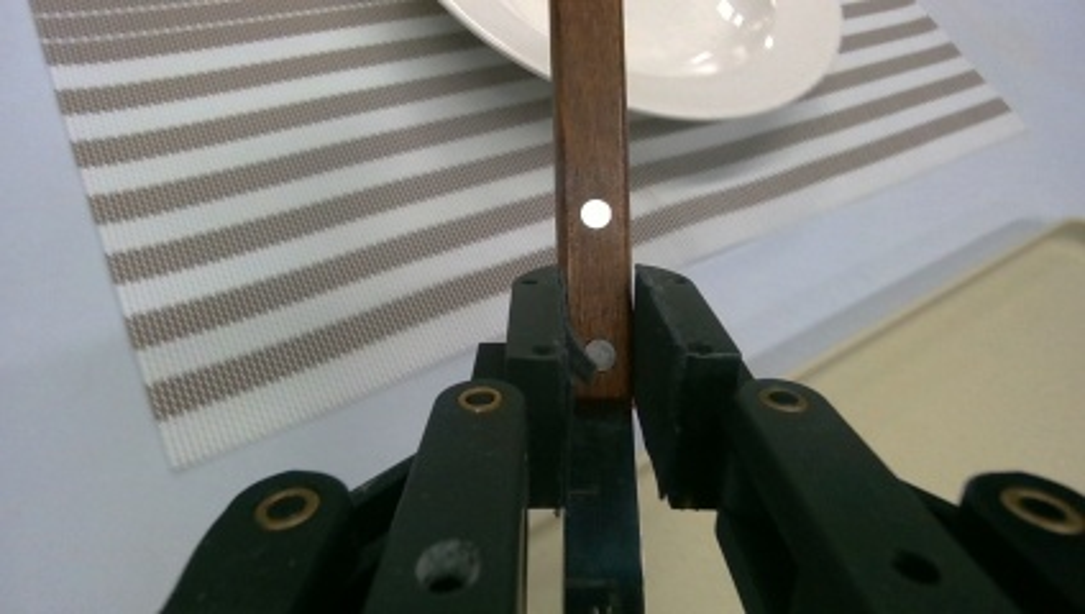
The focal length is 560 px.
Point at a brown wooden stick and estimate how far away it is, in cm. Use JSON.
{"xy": [597, 126], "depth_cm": 10.3}
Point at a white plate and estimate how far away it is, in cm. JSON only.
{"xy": [725, 57], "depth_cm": 25.8}
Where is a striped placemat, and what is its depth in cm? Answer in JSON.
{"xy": [310, 136], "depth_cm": 20.5}
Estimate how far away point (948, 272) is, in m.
0.261
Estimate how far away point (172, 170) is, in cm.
18.6
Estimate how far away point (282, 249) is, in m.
0.184
